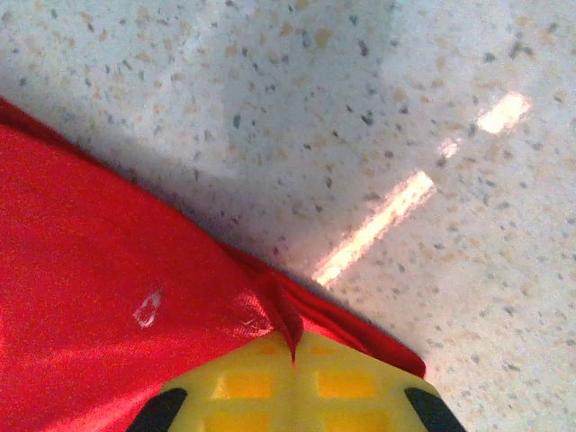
Depth-wise, which is further back, pixel (275, 364) or pixel (333, 183)?
Answer: pixel (333, 183)
Looking at this photo, what's the depth of pixel (244, 182) in cm? Number only.
Answer: 10.3
Could you estimate how far pixel (492, 283) is from the camera in cm? Number only.
Answer: 11.5
how far is pixel (35, 197) from pixel (67, 271) in real life
Give it in cm. Number only.
Answer: 2.8
How far away does pixel (244, 233) sit from the point where this was shot in cm? Number only.
Answer: 11.2
Would pixel (67, 271) be more than 16 centimeters from the camera in this shot? True or false?
Answer: false
I'd like the distance from the camera to pixel (35, 197). Give it in cm. Number only.
Answer: 10.5
